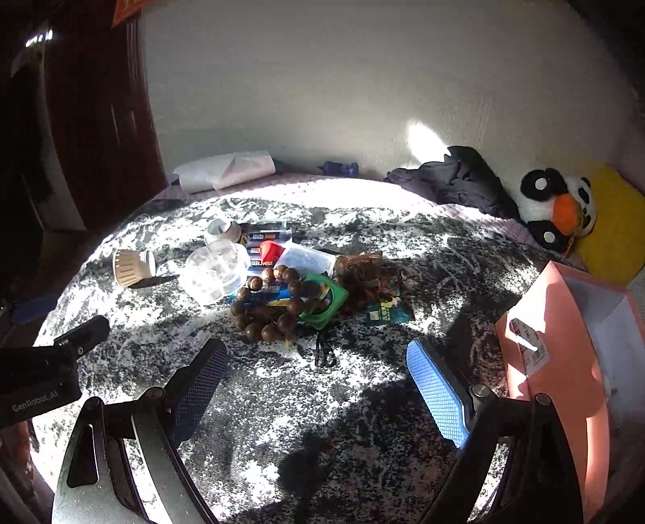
So how far away from us is the point at (502, 262) in this picture? -> It's about 380 mm away.
Figure out whether the point at (139, 288) or the point at (199, 142) is nearer the camera. -> The point at (139, 288), by the look of it.
Compared with the point at (369, 176), is the point at (372, 280) farther from the camera? True or false? -> False
I'd like the distance from the camera to the point at (499, 355). -> 256 mm.
Estimate the distance between the camera and the point at (244, 315). -> Its depth is about 288 mm.
distance from the point at (499, 355) to the point at (139, 288)? -> I get 540 mm.
